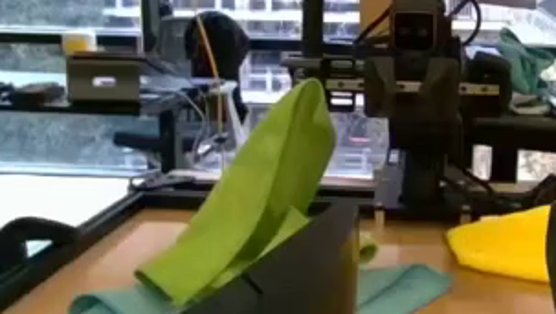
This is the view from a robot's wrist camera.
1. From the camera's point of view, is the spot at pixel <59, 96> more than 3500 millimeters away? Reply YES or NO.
NO
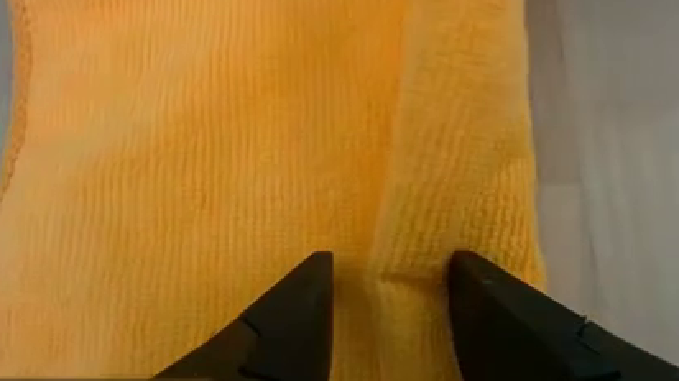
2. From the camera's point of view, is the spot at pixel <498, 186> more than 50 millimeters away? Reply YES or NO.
YES
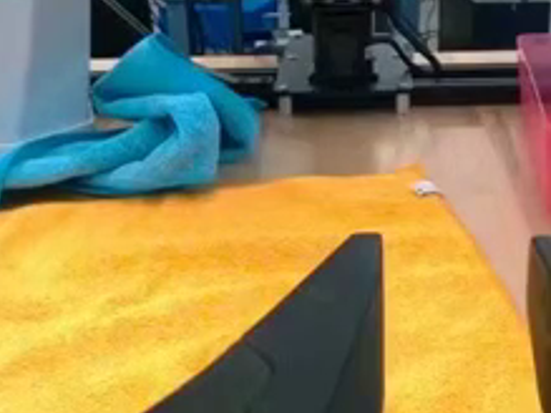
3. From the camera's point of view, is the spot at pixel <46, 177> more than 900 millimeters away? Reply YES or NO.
NO
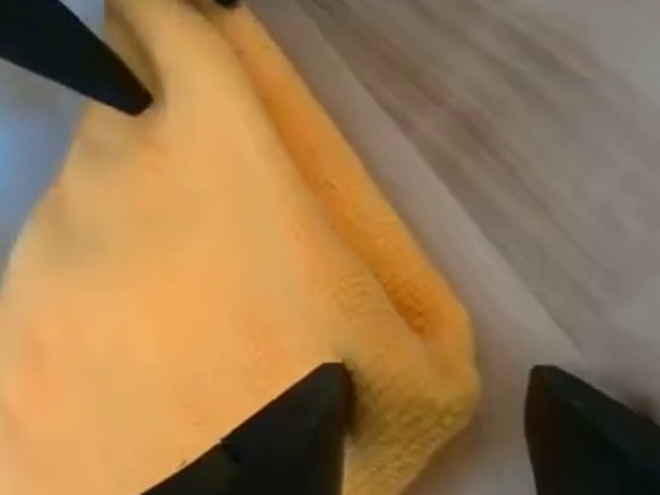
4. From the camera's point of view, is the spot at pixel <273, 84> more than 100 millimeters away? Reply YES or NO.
YES
